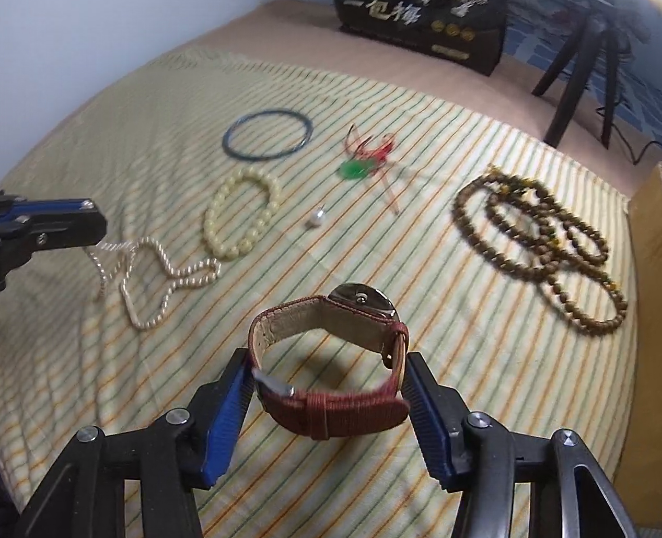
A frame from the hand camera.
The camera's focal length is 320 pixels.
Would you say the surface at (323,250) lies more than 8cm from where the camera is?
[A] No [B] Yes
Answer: [B] Yes
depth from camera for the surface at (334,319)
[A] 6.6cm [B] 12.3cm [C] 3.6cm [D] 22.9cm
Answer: [B] 12.3cm
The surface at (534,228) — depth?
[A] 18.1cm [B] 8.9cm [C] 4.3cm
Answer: [A] 18.1cm
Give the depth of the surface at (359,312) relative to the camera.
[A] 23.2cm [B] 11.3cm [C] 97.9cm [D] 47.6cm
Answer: [B] 11.3cm
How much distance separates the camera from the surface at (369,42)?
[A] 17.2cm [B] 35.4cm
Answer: [B] 35.4cm
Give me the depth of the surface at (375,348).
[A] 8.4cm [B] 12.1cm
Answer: [B] 12.1cm
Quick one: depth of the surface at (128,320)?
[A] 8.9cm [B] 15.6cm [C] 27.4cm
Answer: [B] 15.6cm
